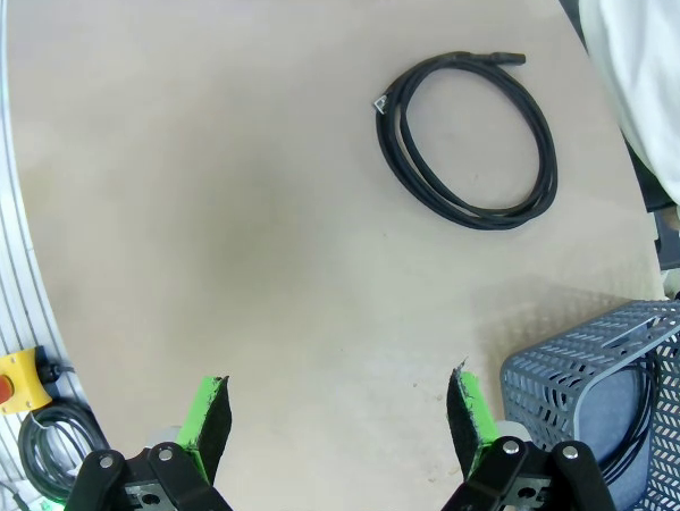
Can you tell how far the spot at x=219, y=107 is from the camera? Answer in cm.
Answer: 31.9 cm
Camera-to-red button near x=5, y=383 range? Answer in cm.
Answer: 35.3 cm
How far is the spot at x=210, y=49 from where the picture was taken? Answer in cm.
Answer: 31.8 cm
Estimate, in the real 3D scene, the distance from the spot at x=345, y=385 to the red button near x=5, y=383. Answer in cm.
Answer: 40.5 cm
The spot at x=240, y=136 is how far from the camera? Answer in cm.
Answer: 32.0 cm
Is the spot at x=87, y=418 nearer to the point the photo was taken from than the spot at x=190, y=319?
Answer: No
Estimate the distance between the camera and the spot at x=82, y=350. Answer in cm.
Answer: 30.1 cm
